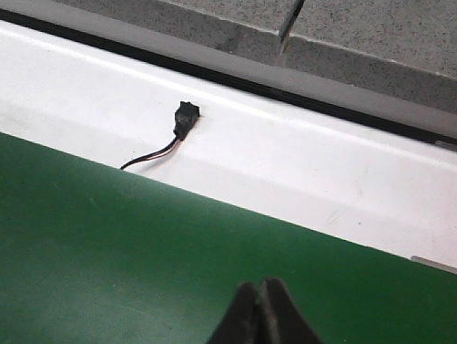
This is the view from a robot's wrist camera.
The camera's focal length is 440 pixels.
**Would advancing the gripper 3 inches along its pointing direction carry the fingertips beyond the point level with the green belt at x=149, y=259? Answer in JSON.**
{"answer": false}

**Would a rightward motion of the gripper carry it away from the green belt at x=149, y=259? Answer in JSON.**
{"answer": true}

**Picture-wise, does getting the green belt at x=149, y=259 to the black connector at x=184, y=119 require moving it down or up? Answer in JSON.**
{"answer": "up"}

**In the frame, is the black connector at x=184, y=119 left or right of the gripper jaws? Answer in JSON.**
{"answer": "left"}

